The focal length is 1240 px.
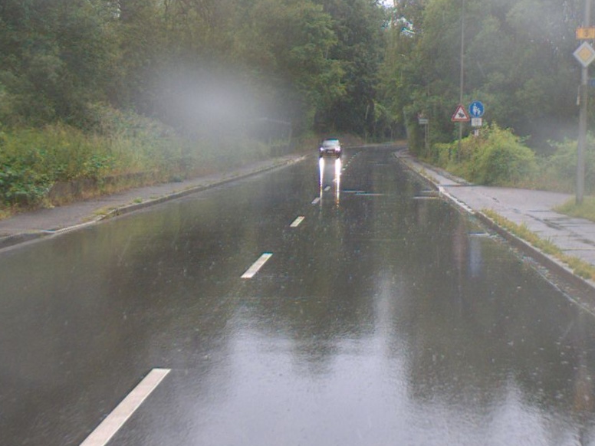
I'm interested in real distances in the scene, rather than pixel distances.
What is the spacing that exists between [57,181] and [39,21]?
7687 millimetres

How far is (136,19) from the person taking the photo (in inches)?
1700

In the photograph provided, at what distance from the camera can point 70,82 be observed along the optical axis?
33172 millimetres

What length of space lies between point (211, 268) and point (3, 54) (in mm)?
25622

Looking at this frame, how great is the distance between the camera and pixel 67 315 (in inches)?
1365

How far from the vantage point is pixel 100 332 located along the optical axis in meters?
34.4

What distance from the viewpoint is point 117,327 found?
116 ft

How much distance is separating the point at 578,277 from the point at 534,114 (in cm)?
5718

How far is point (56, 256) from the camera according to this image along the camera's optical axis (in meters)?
26.8

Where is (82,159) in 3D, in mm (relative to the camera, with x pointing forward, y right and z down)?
(29157, -4954, -1407)

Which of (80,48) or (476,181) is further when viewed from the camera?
(476,181)

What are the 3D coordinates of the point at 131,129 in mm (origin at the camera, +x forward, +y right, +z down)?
(43596, -5759, -3131)

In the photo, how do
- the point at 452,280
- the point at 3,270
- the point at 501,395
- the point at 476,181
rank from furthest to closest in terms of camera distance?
the point at 452,280, the point at 476,181, the point at 3,270, the point at 501,395

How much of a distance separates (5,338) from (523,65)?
43476 mm

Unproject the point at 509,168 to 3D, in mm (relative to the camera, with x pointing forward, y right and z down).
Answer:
(41258, 7133, -1733)

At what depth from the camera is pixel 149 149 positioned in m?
40.9

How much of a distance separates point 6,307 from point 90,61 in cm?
668

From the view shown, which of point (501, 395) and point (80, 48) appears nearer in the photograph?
point (501, 395)

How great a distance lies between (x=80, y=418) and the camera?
6.98m

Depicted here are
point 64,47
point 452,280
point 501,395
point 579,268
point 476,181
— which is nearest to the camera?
point 501,395

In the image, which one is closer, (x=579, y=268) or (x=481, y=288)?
(x=579, y=268)

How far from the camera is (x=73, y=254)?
2857cm

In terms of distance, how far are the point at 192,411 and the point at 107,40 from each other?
28.7 metres
